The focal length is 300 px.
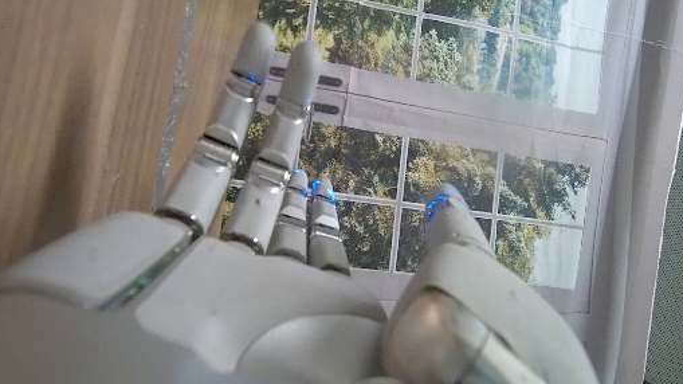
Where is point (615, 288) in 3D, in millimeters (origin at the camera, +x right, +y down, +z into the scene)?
(566, 183, 629)

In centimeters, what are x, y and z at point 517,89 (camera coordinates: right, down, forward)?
(34.6, -18.7, 58.9)

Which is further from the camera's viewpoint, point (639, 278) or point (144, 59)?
point (639, 278)

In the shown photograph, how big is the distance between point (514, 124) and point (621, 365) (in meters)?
0.519

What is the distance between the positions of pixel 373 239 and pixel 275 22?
0.393 meters

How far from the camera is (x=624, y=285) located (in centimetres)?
62.5

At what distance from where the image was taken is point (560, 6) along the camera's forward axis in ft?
1.961

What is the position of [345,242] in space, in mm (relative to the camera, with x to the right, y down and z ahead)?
(7, 83, 539)

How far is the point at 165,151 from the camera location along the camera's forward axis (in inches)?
9.52

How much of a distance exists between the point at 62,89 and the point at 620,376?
3.127ft

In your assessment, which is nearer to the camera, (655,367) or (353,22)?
(353,22)

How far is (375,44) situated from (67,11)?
48.9 centimetres

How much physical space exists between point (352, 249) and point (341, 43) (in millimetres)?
341

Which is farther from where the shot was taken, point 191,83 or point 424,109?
point 424,109

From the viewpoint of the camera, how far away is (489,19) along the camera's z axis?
0.577 meters

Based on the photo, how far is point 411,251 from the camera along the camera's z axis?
56.2 cm

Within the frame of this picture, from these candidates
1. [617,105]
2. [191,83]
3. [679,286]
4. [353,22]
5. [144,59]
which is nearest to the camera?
[144,59]

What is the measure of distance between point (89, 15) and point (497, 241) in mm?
643

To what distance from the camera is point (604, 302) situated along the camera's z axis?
2.078ft

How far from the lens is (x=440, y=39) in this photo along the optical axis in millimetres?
563

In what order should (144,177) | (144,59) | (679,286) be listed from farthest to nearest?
(679,286) → (144,177) → (144,59)

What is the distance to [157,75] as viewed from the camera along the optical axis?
20.9 centimetres

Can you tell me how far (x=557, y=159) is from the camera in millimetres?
607
